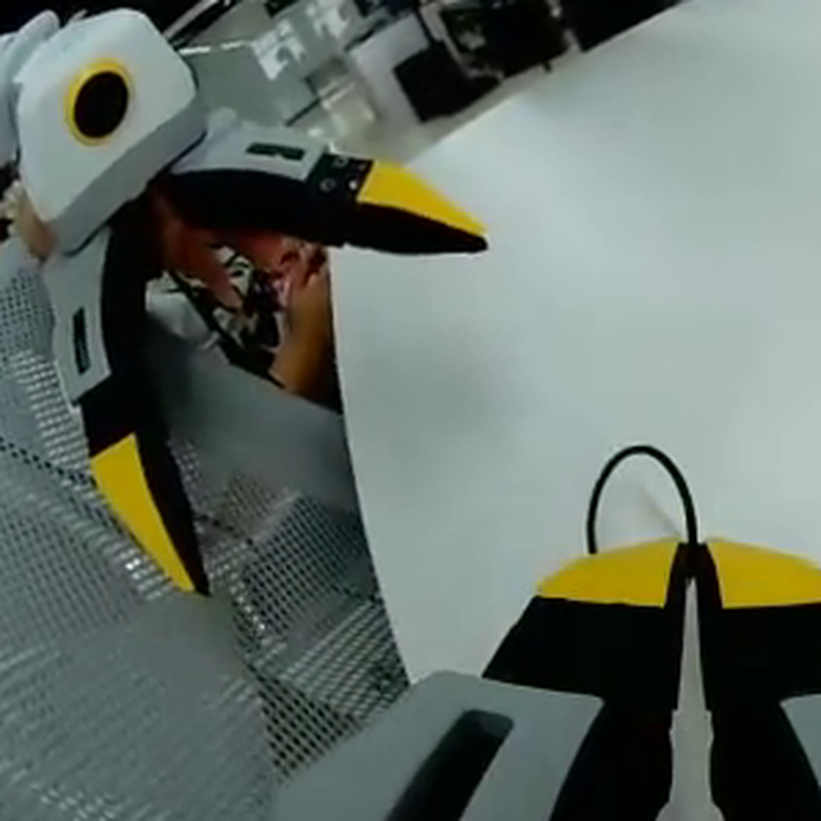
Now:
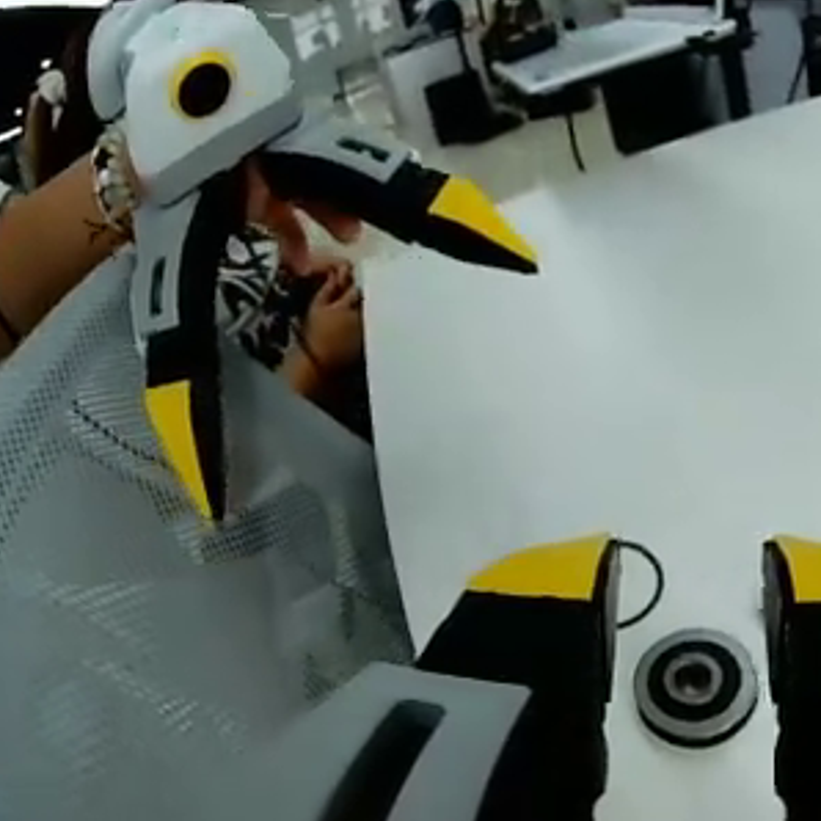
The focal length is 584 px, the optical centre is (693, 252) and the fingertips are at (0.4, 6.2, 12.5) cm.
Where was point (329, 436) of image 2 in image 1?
[298, 424]
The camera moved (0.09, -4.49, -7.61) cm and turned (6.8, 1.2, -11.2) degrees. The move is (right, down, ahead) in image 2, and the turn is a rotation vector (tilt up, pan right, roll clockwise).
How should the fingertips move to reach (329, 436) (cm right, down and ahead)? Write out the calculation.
In image 1: (298, 424)
Lens distortion: too large to triangulate
Estimated depth ≈ 27.9 cm
Right of the camera ≈ -21.1 cm
Down from the camera ≈ 10.7 cm
Offset = (right, down, depth) − fingertips = (-21.1, 10.7, 27.9) − (0.4, 6.2, 12.5) = (-21.5, 4.5, 15.4) cm
Between the fingers? no
